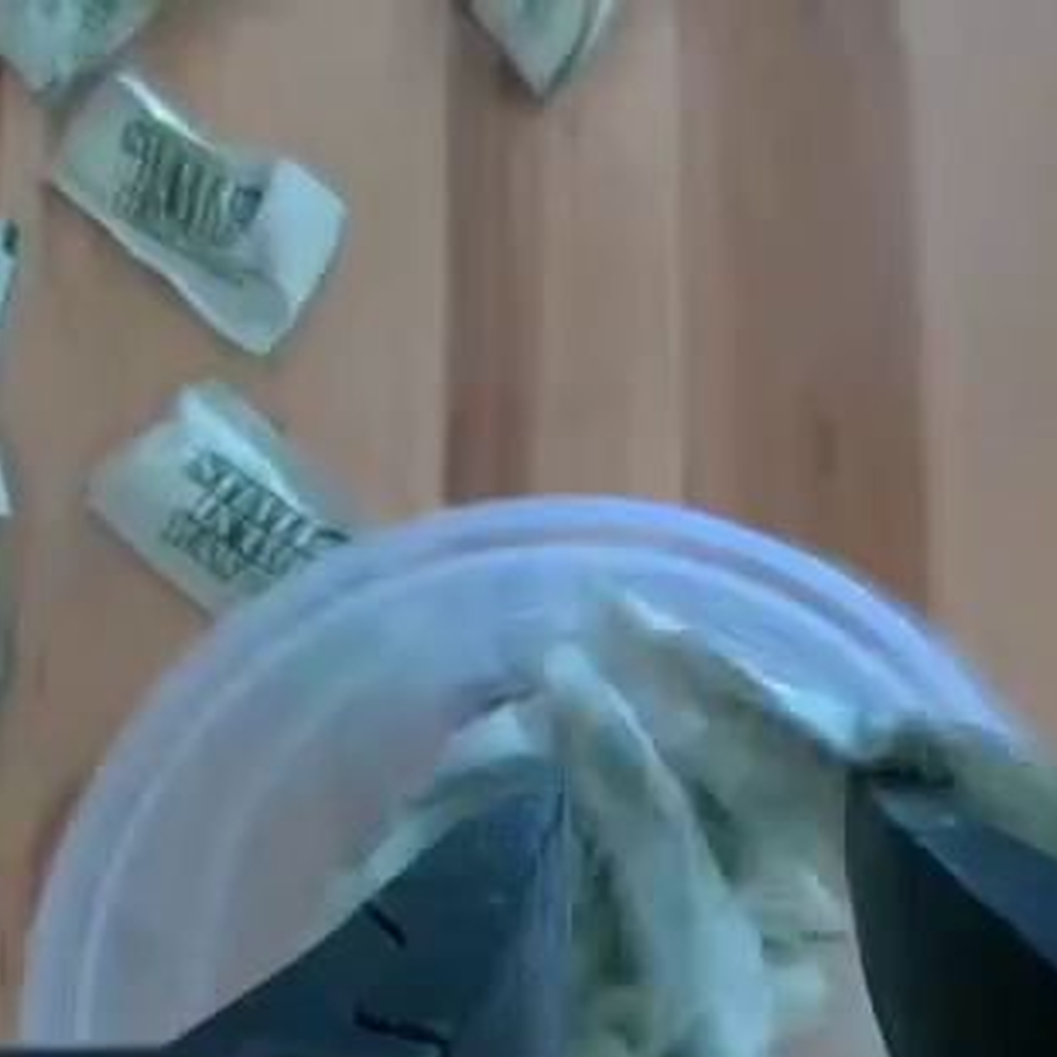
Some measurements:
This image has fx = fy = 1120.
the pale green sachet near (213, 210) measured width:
2.7 centimeters
